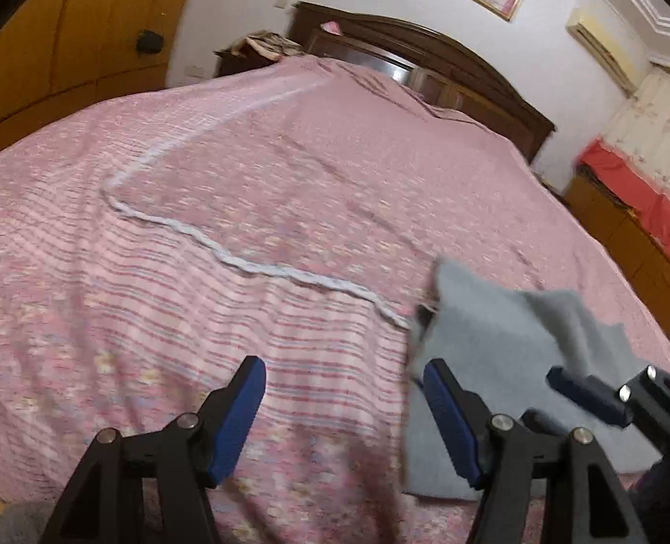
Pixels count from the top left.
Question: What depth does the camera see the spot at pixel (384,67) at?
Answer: Looks like 69.7 inches.

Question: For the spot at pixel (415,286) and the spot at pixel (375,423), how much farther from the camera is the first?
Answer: Roughly 3.8 inches farther from the camera.

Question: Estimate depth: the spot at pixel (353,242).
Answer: 10.4 inches.

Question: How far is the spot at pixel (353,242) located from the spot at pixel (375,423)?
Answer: It comes to 6.3 inches.

